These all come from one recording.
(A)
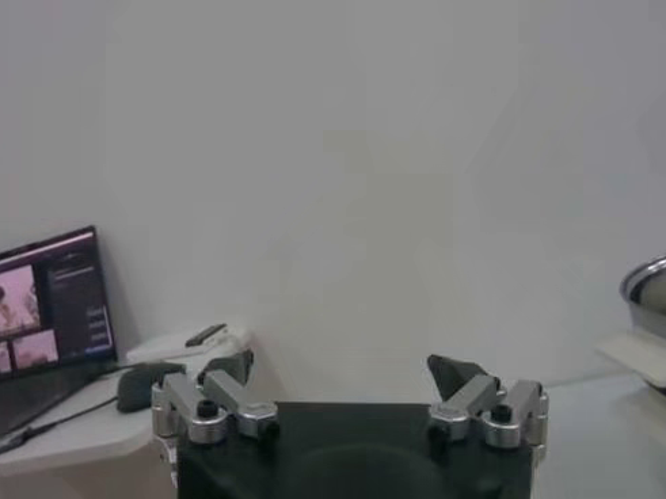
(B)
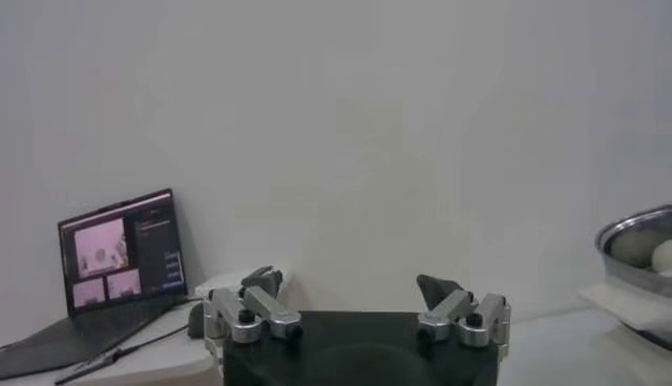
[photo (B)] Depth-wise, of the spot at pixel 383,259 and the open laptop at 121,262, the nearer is the spot at pixel 383,259.
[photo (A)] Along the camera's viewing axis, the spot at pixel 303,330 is 0.777 meters out.
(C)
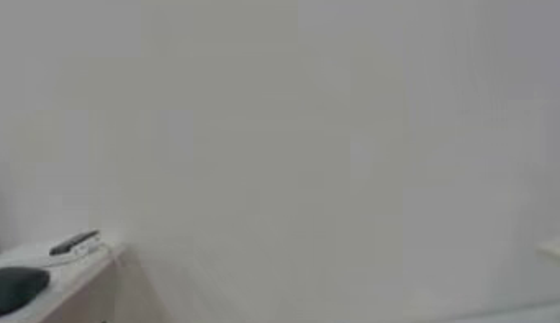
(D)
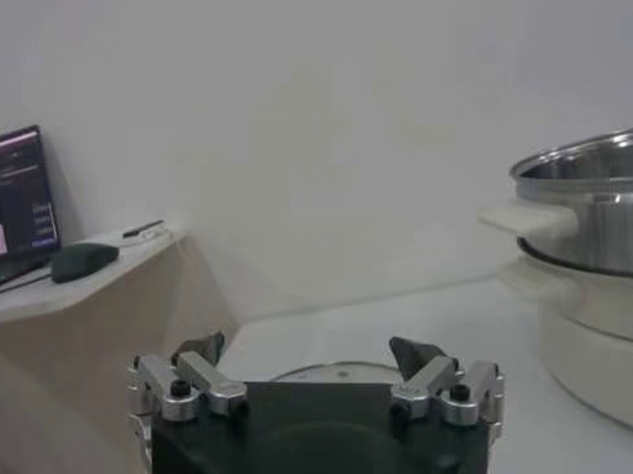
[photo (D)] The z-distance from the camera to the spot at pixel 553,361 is 0.439 meters.
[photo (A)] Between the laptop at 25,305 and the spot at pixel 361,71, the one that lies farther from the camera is the laptop at 25,305.
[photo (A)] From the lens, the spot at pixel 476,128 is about 0.689 meters away.
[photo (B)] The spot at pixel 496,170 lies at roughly 0.671 meters from the camera.
